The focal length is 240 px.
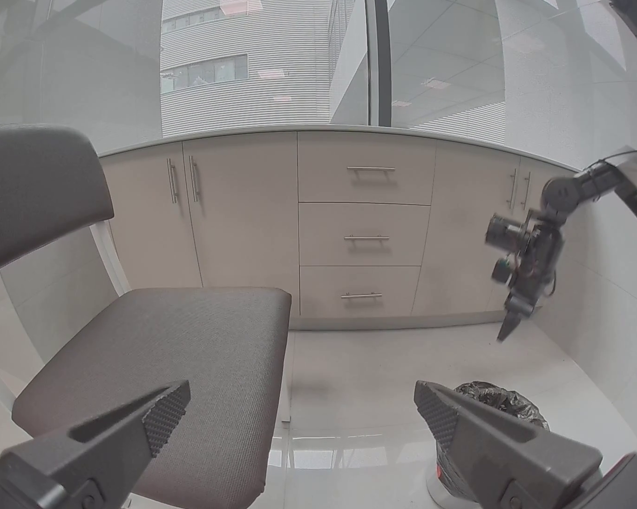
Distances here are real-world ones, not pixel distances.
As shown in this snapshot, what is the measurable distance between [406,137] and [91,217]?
2.763 feet

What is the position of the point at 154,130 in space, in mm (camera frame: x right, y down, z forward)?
(-861, -682, 1045)

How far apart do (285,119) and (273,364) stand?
1195 millimetres

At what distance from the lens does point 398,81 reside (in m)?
1.056

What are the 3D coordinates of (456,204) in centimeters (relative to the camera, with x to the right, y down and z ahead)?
(48.6, -18.0, 78.7)

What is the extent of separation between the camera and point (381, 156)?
72.3 cm

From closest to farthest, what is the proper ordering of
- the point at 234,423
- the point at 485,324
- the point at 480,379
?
1. the point at 234,423
2. the point at 480,379
3. the point at 485,324

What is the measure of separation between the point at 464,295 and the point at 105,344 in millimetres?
1142

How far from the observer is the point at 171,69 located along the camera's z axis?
0.987 meters

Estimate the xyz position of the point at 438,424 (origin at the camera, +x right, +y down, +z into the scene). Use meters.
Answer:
(0.046, 0.062, 0.073)

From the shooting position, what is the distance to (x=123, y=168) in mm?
671

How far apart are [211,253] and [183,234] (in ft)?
0.410

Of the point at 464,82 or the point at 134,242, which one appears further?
the point at 464,82

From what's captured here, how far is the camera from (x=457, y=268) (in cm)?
87.7

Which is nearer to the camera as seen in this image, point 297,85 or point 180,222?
point 180,222

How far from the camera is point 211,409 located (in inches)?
7.94

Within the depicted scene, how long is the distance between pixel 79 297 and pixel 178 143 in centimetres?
65.5

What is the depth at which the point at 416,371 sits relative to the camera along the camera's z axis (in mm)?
798

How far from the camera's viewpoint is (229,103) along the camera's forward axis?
1088 mm

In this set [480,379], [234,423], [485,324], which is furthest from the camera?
[485,324]

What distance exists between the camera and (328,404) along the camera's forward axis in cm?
67.3

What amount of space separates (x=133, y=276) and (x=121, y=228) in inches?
8.29

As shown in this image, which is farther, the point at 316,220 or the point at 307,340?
the point at 307,340
